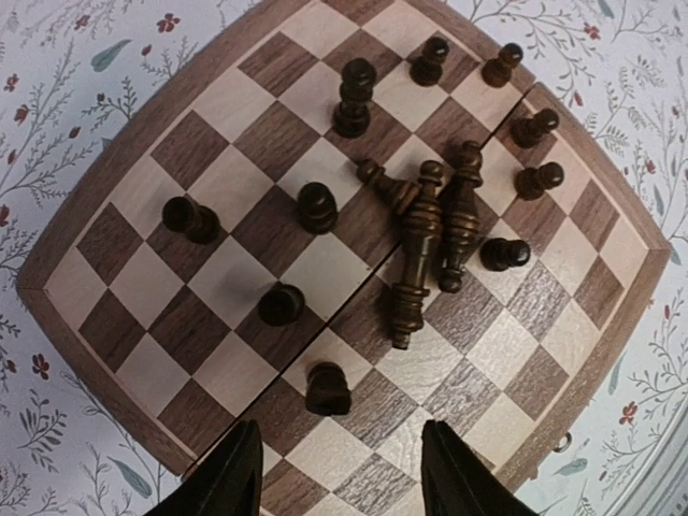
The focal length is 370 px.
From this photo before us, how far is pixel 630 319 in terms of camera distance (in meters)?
0.17

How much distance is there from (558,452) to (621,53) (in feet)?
1.00

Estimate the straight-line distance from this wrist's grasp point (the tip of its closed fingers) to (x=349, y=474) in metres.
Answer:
0.08

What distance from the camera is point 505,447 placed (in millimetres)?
157

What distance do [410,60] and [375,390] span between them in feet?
0.53

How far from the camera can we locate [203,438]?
0.15 meters

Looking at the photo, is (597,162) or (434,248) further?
(597,162)

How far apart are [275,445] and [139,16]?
10.84 inches

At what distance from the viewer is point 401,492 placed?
153 mm

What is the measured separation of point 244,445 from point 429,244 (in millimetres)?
103

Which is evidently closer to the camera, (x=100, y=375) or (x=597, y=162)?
(x=100, y=375)

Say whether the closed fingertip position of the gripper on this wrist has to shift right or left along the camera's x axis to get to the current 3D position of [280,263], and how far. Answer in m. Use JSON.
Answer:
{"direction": "left", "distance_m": 0.027}

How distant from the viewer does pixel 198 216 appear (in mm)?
135

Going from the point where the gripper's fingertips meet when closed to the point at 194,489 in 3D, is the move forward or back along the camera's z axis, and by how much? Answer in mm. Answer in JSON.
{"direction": "back", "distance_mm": 34}

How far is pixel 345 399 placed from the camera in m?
0.12

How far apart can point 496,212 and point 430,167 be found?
0.04 meters

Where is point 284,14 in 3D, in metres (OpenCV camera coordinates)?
(-0.030, -0.128, 0.167)

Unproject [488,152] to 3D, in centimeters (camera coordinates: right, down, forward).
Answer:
(7.3, -5.0, 16.6)

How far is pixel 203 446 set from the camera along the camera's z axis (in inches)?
5.88

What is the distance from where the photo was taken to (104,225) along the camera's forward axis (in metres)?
0.15

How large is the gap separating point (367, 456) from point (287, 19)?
8.78 inches

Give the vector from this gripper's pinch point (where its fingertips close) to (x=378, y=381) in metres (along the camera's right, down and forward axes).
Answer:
(0.017, 0.005, 0.062)

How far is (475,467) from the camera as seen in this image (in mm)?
67

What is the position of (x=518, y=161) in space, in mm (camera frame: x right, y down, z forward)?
(90, -46, 167)
